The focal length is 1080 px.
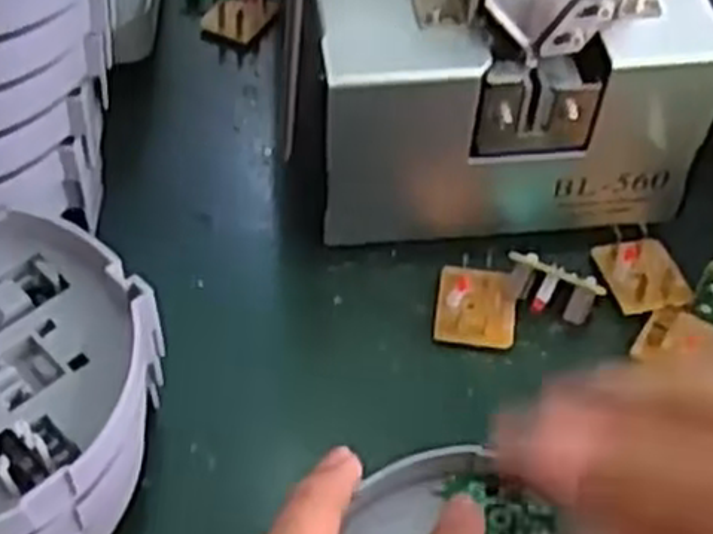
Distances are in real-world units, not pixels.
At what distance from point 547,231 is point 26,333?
18.3 centimetres

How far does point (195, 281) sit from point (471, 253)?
9.6 cm

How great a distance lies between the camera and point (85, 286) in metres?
0.30

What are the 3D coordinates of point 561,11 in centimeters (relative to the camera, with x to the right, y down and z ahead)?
(5.9, -7.5, 31.9)

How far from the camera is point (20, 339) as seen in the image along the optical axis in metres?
0.29

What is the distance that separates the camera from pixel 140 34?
0.41 meters

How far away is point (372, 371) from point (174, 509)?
0.08 m

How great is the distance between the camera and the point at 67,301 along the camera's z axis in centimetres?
29.7

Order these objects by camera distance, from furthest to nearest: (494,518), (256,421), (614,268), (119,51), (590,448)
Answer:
1. (119,51)
2. (614,268)
3. (256,421)
4. (494,518)
5. (590,448)

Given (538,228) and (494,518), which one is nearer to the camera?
(494,518)

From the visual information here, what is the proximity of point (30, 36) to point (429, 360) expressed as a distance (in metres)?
0.16

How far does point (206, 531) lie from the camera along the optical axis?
0.30 m

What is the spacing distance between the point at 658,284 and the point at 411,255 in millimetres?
80

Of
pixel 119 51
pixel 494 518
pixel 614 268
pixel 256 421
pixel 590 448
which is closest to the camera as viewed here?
pixel 590 448

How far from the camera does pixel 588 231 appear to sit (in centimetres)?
37.7

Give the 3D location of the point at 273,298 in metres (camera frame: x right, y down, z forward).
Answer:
(-0.028, 0.010, 0.362)

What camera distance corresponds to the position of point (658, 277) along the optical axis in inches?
14.04

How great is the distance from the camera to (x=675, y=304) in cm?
35.2

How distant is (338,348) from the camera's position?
0.35 meters

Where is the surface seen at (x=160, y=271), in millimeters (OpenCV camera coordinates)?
(-67, 2, 365)

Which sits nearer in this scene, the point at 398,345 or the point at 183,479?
the point at 183,479

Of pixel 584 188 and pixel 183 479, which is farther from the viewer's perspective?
pixel 584 188

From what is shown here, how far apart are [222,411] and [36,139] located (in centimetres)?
10.3
